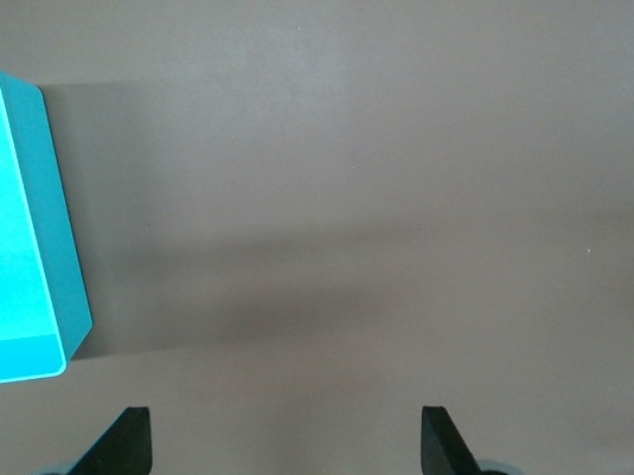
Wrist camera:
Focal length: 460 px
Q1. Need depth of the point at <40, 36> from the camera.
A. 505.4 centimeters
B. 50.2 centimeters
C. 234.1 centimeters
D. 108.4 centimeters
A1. B

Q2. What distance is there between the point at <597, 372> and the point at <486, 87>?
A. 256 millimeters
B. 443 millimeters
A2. B

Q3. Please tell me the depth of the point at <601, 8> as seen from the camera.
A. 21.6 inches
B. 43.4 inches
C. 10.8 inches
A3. A

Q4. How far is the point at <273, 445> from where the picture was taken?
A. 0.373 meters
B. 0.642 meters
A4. B

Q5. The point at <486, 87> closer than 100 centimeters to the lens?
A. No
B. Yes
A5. B

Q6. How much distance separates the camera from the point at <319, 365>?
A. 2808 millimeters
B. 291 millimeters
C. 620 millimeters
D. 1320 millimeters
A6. C

